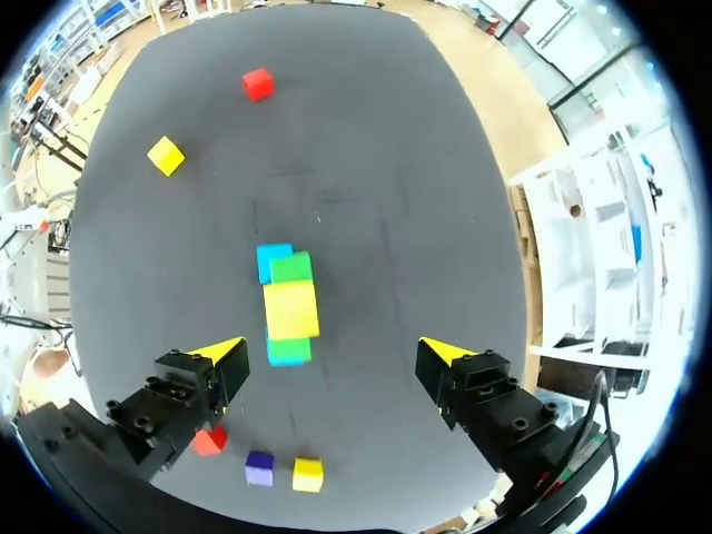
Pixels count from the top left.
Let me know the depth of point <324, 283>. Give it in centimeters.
22.5 centimeters or so.

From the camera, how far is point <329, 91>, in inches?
Maybe 10.0 inches.

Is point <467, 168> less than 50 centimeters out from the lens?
Yes

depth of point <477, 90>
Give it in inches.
About 50.3 inches.

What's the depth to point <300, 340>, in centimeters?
Close to 15.8 centimeters.

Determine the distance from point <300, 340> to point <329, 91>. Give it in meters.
About 0.296 meters.

